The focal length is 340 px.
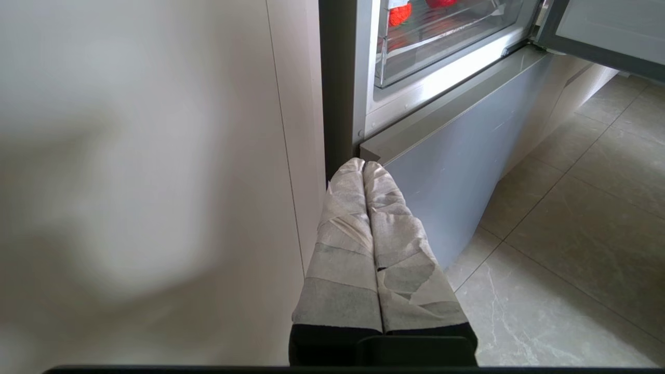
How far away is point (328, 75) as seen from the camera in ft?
1.504

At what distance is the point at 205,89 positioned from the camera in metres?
0.331

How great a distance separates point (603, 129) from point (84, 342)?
2.260m

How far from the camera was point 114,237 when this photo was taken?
1.149ft

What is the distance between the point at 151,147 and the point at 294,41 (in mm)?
185

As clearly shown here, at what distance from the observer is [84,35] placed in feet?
0.810

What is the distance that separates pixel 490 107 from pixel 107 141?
2.079 feet

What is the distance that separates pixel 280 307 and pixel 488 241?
0.970m

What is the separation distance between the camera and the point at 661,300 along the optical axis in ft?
3.753

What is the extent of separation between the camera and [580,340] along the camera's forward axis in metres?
1.064

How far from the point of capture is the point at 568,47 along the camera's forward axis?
70.7 cm

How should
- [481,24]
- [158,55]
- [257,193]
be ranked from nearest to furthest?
[158,55]
[257,193]
[481,24]

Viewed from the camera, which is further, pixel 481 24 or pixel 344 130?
pixel 481 24

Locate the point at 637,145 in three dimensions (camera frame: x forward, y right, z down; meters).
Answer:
(1.666, 1.540, -0.228)

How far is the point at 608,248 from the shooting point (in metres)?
1.286

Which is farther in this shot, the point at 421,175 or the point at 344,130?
the point at 421,175

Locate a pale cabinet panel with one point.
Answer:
[156, 182]

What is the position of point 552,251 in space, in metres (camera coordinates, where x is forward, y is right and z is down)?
(1.287, 0.860, 0.227)
